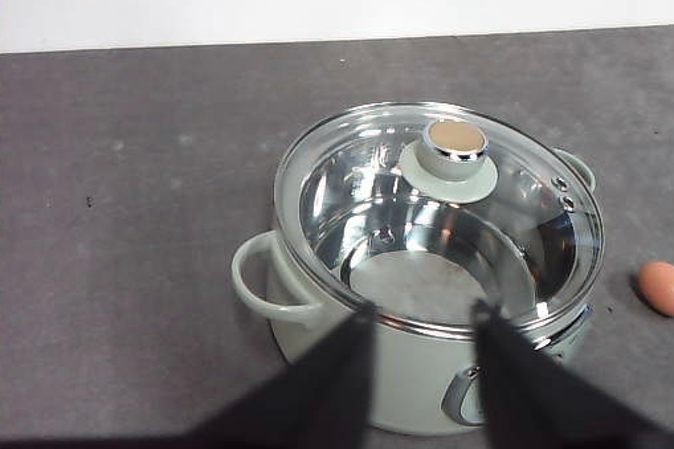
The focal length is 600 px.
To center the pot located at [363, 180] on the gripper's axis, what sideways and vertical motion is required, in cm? Left: 5.0 centimeters, then down: 8.7 centimeters
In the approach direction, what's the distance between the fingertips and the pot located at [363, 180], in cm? 35.0 centimeters
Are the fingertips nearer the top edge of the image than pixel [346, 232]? No
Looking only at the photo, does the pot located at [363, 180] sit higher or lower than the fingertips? Higher
